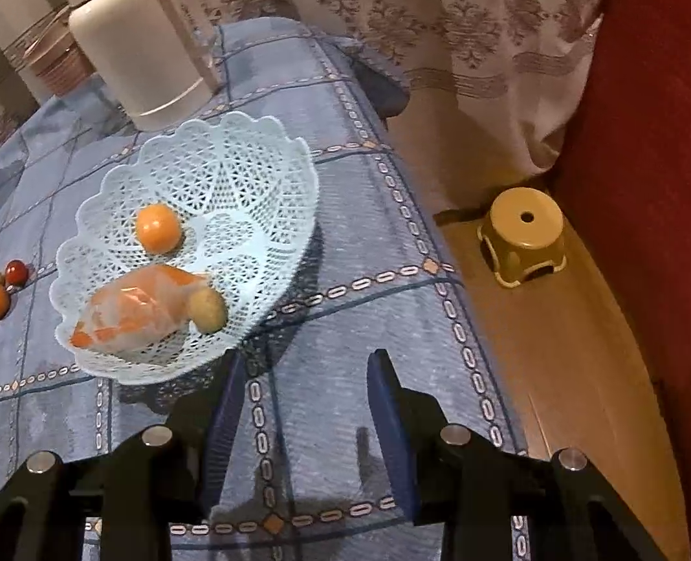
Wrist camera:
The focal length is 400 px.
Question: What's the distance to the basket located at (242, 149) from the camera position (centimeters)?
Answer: Approximately 29.5 centimeters.

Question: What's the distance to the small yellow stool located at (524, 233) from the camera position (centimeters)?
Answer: Approximately 89.7 centimeters.

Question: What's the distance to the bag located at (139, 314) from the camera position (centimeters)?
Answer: Approximately 21.5 centimeters.

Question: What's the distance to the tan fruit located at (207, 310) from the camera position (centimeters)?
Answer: Approximately 22.7 centimeters.

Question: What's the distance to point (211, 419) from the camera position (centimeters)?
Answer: Approximately 8.7 centimeters.

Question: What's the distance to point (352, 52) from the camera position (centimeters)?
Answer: Approximately 52.0 centimeters.

